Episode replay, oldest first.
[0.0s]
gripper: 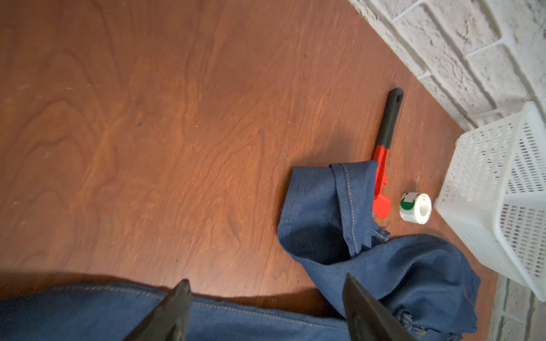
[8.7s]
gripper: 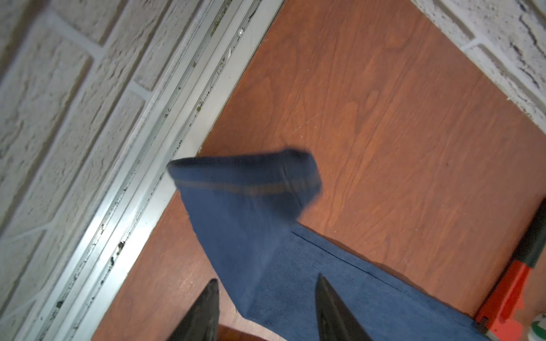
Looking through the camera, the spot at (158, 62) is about 8.7in away.
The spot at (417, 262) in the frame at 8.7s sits 10.8in from the camera.
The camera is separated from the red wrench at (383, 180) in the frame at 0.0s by 12.7in.
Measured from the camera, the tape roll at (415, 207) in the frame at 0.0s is 13.8in away.
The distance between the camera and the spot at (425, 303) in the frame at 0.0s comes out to 13.8in.
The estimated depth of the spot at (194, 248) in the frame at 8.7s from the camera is 9.1in.
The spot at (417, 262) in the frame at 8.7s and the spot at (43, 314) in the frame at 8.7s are 20.7in apart.
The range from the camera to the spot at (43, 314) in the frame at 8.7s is 10.3in.
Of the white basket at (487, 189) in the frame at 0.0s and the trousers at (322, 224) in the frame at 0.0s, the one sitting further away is the white basket.
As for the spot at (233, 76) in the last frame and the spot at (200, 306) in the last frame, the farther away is the spot at (233, 76) in the last frame.
